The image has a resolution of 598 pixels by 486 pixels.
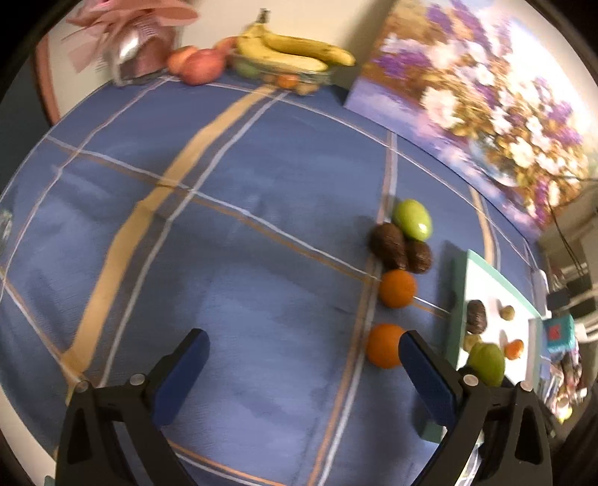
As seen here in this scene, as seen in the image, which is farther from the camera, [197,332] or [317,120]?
[317,120]

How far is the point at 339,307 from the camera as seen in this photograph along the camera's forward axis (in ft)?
0.622

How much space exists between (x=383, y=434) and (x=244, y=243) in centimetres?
21.1

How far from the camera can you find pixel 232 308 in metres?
0.167

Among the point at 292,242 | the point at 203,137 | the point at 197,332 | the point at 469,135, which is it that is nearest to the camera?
the point at 197,332

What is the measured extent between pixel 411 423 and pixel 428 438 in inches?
1.05

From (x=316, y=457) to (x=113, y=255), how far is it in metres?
0.242

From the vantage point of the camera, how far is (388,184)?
0.264 metres

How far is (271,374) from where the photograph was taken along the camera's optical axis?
156mm

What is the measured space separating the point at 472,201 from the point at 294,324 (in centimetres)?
38.4

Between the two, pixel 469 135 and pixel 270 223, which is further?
pixel 469 135

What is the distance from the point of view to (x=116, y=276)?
0.147 metres

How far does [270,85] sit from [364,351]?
1.355ft

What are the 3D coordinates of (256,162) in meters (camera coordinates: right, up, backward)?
(-0.048, 0.106, -0.225)

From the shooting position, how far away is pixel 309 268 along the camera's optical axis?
19.6 centimetres

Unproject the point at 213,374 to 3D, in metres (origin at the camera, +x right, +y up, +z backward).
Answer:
(-0.065, -0.082, -0.144)

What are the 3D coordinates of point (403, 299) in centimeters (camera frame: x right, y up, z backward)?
(8.8, -3.3, -18.4)

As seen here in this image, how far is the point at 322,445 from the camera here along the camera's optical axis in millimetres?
140

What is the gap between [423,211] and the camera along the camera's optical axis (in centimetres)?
22.0

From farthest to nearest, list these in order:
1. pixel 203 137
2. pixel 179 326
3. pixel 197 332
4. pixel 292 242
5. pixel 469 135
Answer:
pixel 469 135, pixel 203 137, pixel 292 242, pixel 179 326, pixel 197 332

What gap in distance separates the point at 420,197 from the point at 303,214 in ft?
0.577

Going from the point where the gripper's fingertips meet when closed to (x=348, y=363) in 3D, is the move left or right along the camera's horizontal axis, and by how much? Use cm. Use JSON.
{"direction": "right", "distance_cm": 3.9}

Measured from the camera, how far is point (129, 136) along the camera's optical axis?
200mm

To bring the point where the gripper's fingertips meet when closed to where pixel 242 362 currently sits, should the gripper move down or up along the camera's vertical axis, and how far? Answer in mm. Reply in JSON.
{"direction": "down", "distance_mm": 39}

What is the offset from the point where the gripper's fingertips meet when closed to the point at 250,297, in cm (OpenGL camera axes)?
(-4.0, 0.8, -4.3)

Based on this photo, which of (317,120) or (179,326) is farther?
(317,120)

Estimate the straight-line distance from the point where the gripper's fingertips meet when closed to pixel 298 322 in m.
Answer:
0.047
